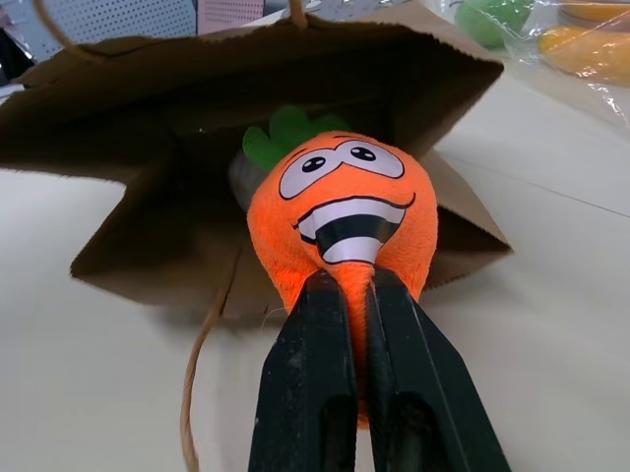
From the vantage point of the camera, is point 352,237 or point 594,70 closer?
point 352,237

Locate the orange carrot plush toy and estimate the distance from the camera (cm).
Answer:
[339,212], 10.0 cm

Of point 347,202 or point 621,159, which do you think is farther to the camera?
point 621,159

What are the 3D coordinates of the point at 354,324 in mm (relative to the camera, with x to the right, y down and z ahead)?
(9, 18, 78)

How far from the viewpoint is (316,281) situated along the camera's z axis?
0.084m

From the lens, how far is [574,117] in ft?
1.070

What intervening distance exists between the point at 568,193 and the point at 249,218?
24.0 centimetres

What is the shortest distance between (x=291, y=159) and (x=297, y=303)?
0.200 feet

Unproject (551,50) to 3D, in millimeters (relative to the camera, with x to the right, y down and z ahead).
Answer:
(234, -179, 370)

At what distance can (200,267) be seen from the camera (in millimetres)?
197

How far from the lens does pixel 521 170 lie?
284 millimetres

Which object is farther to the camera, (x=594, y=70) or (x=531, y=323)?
(x=594, y=70)

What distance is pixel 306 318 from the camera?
7.1cm

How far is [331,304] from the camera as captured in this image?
0.243 ft

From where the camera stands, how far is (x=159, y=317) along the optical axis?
22.6 centimetres

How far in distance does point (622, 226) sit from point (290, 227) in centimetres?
23.7

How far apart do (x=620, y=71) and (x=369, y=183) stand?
1.142 feet

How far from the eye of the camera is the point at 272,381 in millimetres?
63
